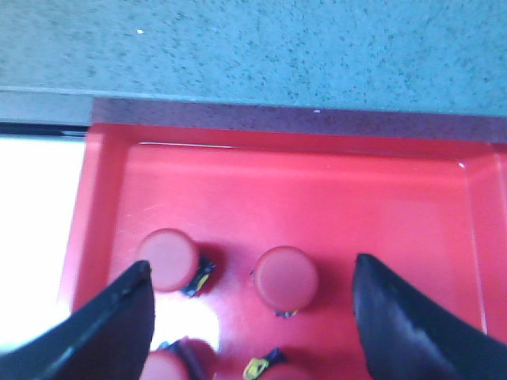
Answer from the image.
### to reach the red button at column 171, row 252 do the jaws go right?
No

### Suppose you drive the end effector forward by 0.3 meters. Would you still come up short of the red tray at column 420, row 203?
No

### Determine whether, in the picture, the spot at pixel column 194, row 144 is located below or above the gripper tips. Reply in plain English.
In the picture, the spot at pixel column 194, row 144 is above the gripper tips.

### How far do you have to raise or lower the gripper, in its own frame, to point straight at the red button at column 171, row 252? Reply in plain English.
It's 0.049 meters down.

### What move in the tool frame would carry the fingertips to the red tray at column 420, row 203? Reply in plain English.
Move the gripper 0.132 meters right, 0.057 meters down and 0.193 meters forward.

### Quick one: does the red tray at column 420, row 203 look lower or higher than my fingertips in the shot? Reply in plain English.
In the shot, the red tray at column 420, row 203 appears higher than the fingertips.

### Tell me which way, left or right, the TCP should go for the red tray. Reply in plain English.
Right, as far as I can tell.

